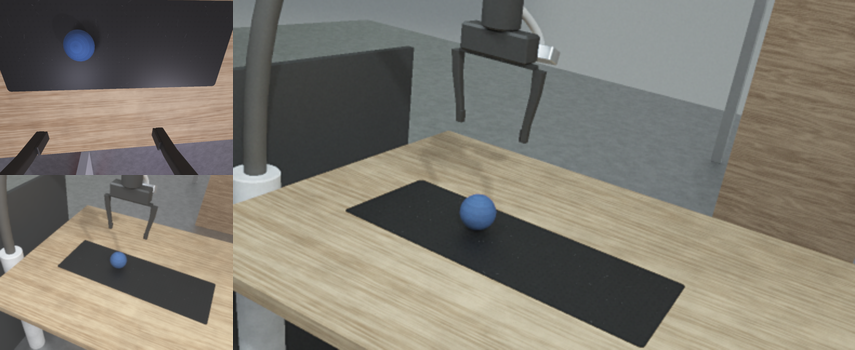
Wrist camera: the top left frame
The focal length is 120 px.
In terms of distance from the camera, by what margin does the spot at pixel (155, 149) exceed the ball located at (78, 45) in metres? Digits only.
1.2
In terms of distance from the camera, by what margin does the spot at pixel (222, 154) exceed the spot at pixel (86, 154) in metres? Digits only.
0.2
In terms of distance from the camera, by what margin does the spot at pixel (126, 174) exceed the spot at pixel (93, 77) in metres? Digits only.
1.2
Depth order question: does the spot at pixel (220, 154) come after the spot at pixel (96, 53) going away from the camera?
Yep.
